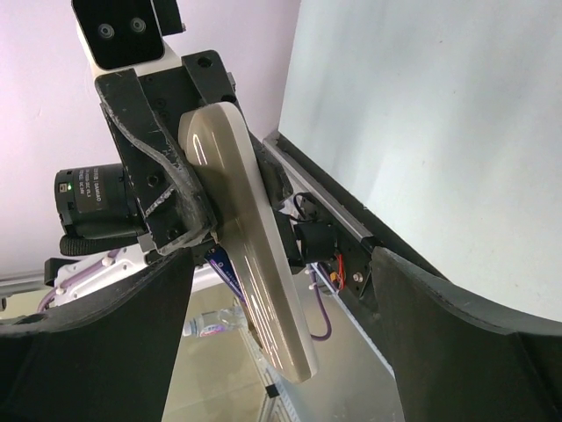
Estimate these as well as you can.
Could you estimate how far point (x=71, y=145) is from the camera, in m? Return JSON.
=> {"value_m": 0.593}
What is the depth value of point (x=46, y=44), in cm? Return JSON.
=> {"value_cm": 50.4}
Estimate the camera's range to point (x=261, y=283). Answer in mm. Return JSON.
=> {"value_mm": 139}
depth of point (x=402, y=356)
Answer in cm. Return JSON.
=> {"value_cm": 11.0}
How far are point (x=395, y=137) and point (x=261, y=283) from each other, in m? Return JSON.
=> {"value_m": 0.337}
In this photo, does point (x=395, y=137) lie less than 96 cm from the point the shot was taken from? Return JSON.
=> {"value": true}
